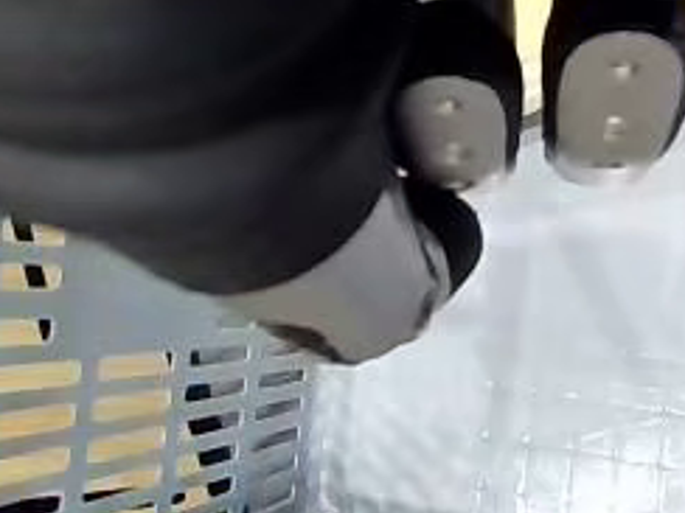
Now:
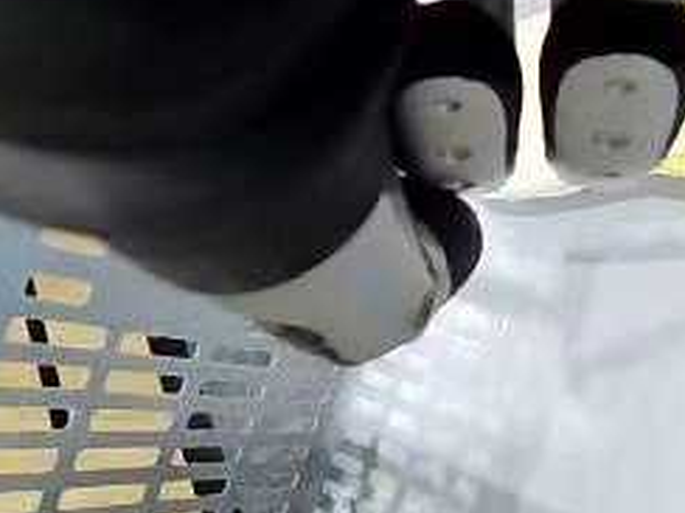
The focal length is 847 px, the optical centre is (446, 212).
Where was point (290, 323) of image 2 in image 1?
on the gripper
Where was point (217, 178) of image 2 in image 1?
on the gripper
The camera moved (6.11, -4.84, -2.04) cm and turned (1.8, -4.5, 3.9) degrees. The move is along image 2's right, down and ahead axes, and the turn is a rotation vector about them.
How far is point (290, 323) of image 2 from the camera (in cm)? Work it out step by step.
Match in image 1: it moves with the camera, so can't triangulate
Depth ≈ 10.2 cm
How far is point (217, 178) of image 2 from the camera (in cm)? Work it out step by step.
Match in image 1: it moves with the camera, so can't triangulate
Depth ≈ 6.9 cm
